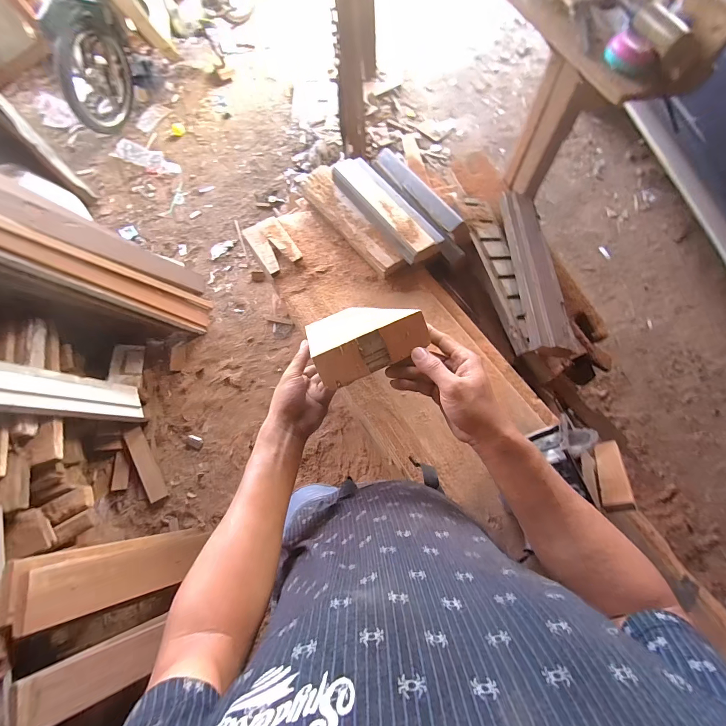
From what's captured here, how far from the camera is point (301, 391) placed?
467mm

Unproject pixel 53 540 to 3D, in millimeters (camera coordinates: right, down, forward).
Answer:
(-1027, 590, 1125)

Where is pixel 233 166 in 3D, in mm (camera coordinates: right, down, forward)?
(-789, -1196, 2065)

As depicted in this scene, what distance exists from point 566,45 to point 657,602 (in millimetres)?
866

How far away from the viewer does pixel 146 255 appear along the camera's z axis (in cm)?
158.3

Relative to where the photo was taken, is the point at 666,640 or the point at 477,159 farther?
the point at 477,159

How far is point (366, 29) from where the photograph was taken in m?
2.016

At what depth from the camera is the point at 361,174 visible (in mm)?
1027

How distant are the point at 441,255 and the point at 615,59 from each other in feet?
1.692

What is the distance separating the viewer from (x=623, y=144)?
1.996 meters

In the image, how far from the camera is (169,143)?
2134 mm

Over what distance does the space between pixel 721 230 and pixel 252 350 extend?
225.9 centimetres

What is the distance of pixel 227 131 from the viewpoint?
217.6 centimetres

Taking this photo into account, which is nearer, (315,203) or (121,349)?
(315,203)

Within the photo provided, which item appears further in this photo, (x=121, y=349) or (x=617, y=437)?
(x=121, y=349)

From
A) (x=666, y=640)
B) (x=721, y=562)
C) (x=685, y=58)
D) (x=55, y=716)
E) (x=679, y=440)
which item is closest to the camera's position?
(x=666, y=640)

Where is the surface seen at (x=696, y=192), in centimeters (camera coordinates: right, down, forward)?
(159.9, -81.5, 162.2)

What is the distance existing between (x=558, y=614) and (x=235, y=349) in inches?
64.20

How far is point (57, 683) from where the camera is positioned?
84.2 cm

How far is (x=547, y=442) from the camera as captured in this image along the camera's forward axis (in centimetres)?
70.9

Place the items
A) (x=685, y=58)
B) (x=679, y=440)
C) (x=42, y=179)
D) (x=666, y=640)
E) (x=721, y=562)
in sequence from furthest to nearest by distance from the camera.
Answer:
(x=42, y=179) → (x=679, y=440) → (x=721, y=562) → (x=685, y=58) → (x=666, y=640)

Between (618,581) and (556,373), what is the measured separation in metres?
0.791

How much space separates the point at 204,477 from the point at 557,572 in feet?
4.737
